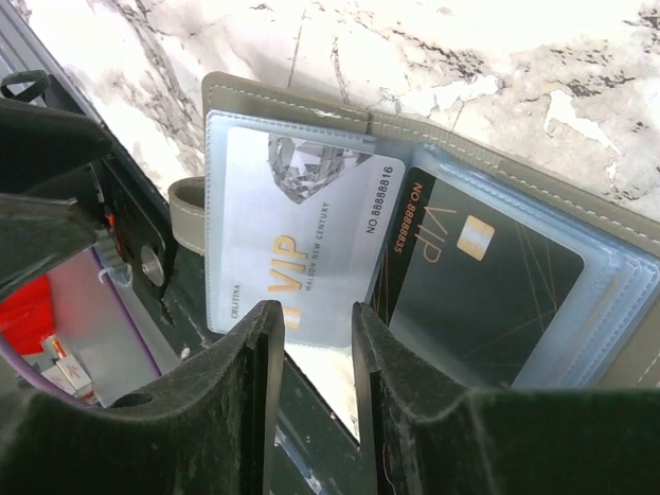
A straight line from the surface at 287,187 to the surface at 73,207 would be 0.06 m long.
From the lens, the surface at 5,62 is about 0.43 m away.
From the camera, the surface at 129,62 is more distant than the surface at 287,187 by 0.12 m.
Between the surface at 349,109 and the surface at 95,427, the object deeper in the scene is the surface at 349,109.
In camera coordinates, the surface at 73,207 has a depth of 0.13 m.
The estimated depth of the surface at 325,76 from the camera is 0.16 m.
